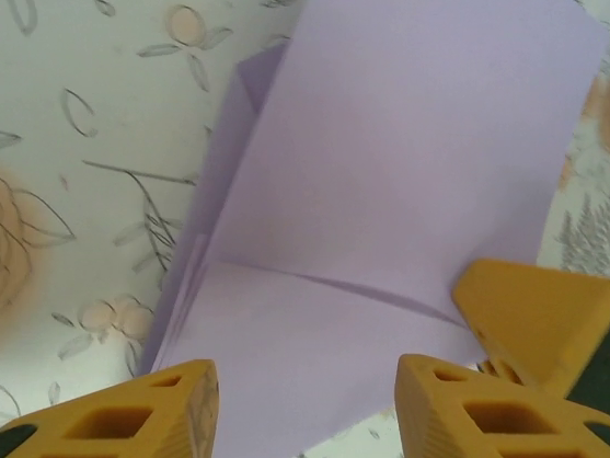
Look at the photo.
<question>Which is closer: pixel (453, 412), pixel (506, 279)? Tell me briefly.</question>
<answer>pixel (453, 412)</answer>
<question>Which is closer: pixel (539, 350), pixel (585, 148)? Tell me briefly.</question>
<answer>pixel (539, 350)</answer>
<question>Which is closer: pixel (33, 195), pixel (322, 239)? Tell me briefly.</question>
<answer>pixel (33, 195)</answer>
<question>I need the actual distance from pixel (539, 350) to pixel (322, 239), not the on-screen one. No need to be exact. Answer in a sentence.</question>
<answer>They're about 62 mm apart.</answer>
<question>What's the z-distance of pixel (470, 222) from the camera? No need to be exact. Answer in a sentence.</question>
<answer>That's 138 mm.</answer>
<question>Could you work out the distance between pixel (506, 279) and pixel (470, 222)? No need to be exact. Tell me briefly.</question>
<answer>Just about 23 mm.</answer>
